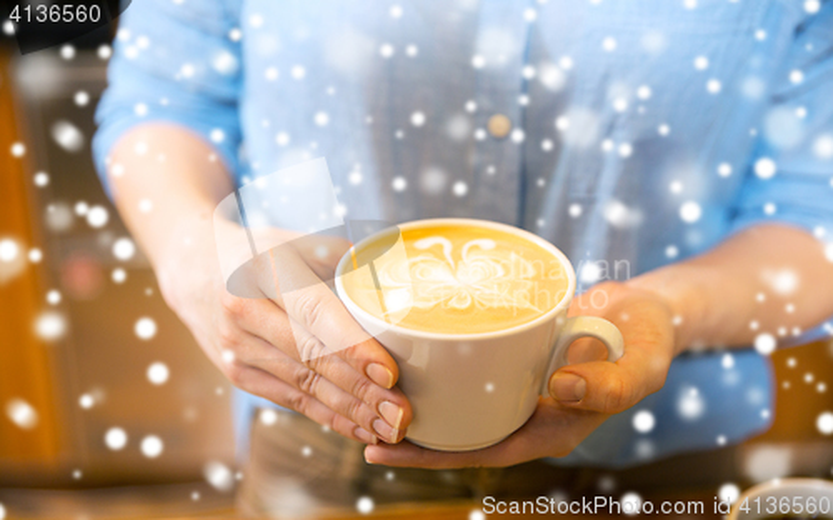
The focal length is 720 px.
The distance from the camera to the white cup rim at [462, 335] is 0.288 metres.
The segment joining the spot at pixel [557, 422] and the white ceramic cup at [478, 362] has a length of 0.089 metres.
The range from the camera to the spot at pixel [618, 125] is 0.444 metres.
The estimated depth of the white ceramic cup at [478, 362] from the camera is 0.297 metres.
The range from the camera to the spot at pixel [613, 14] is 0.427 metres.
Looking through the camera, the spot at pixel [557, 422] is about 0.362 metres away.
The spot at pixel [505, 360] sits 0.301 metres from the camera.
